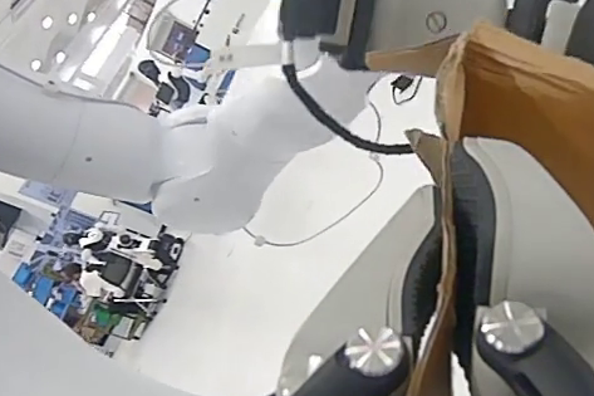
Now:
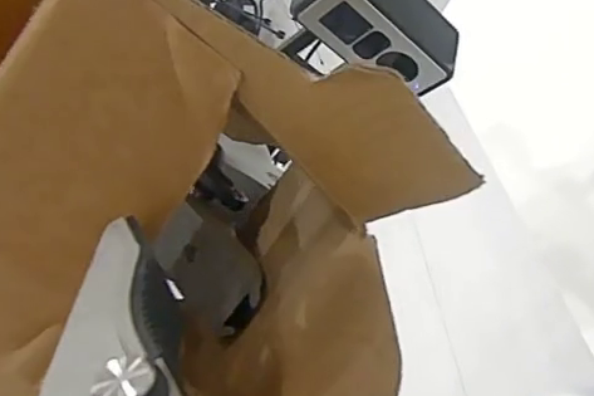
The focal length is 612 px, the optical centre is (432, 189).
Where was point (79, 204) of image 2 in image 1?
moved
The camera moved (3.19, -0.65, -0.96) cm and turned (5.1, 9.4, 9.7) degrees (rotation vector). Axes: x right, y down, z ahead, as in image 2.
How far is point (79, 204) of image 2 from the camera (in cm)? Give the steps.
Match in image 1: it moved, so can't triangulate
Depth ~ 12.9 cm
